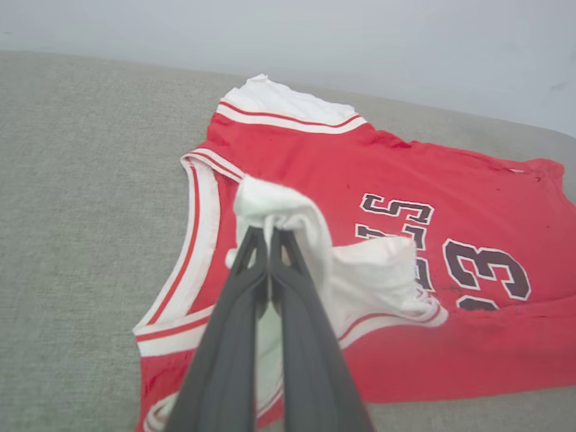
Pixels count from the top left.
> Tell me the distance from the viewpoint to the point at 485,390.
Depth: 21.0 cm.
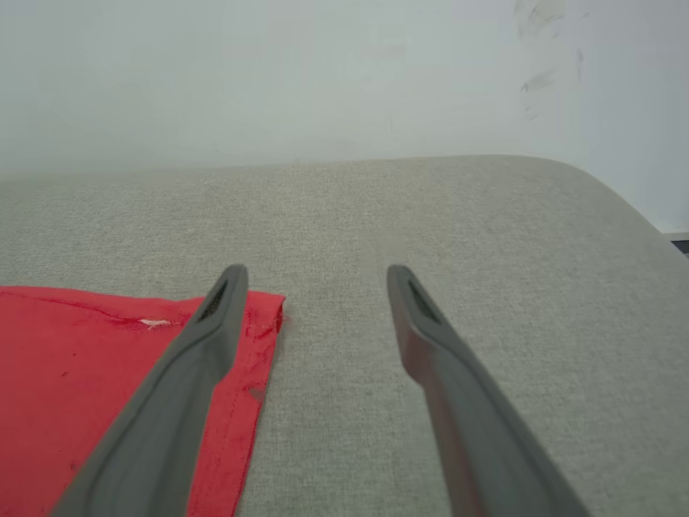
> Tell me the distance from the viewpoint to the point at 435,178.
Depth: 36.0 cm.
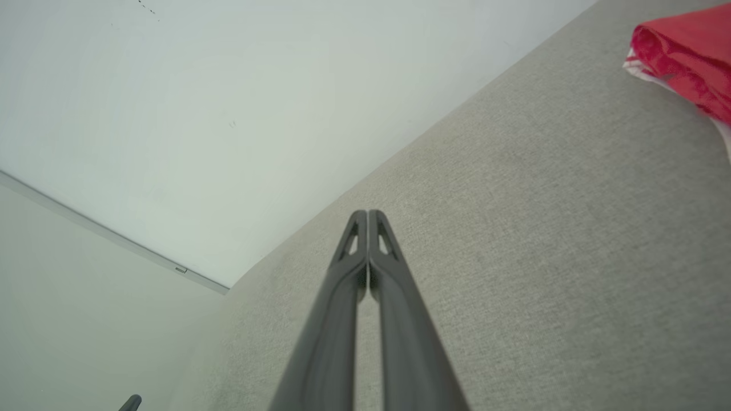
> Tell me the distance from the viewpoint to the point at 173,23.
Depth: 57.0 cm.
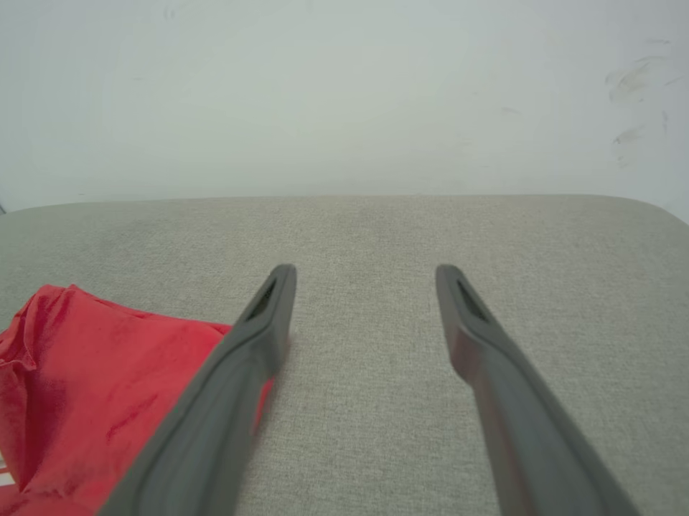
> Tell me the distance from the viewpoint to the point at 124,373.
Depth: 24.9 cm.
